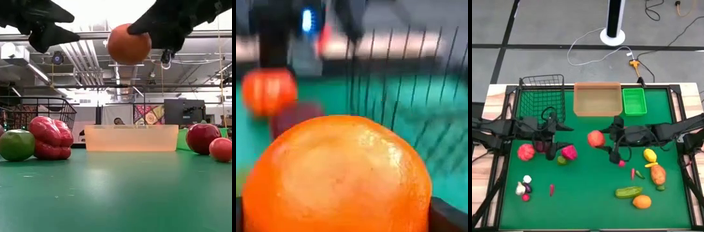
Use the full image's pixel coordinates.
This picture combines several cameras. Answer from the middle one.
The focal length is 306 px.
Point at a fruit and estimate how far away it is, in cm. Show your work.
Location: (336, 183)
Edge pixels: (243, 222), (428, 222)
Size in the image = 428 - 243 = 185 px
Actual size ≈ 5.7 cm
Distance = focal length * actual size / size in the image = 306 * 5.7 / 185 = 9.4 cm
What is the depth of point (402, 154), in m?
0.095
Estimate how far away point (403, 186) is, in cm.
8.9
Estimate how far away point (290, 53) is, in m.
0.562
